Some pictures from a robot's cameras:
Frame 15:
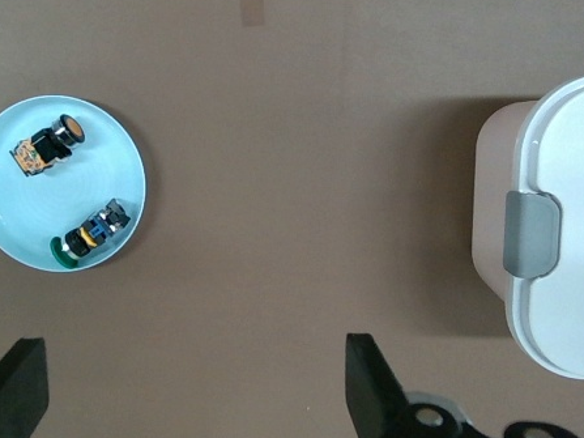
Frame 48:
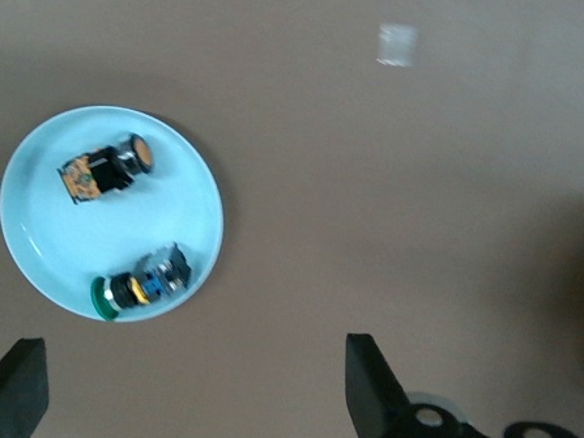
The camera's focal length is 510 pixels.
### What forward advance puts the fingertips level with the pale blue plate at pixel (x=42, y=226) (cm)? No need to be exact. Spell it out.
twenty-seven centimetres

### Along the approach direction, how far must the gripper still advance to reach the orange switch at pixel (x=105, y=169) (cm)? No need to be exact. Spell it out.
twenty-three centimetres

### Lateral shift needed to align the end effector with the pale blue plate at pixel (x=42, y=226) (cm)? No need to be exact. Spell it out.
left: fifteen centimetres

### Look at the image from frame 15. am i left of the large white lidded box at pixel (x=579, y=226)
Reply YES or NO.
YES

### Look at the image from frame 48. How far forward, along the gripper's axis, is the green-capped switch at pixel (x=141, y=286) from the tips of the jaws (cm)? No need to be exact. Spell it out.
twenty-four centimetres

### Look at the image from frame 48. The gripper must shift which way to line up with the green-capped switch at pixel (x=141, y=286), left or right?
left

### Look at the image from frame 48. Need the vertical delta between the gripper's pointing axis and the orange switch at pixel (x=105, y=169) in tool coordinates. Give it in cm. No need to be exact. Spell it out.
up: three centimetres

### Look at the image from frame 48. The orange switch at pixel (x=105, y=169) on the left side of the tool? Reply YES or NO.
YES

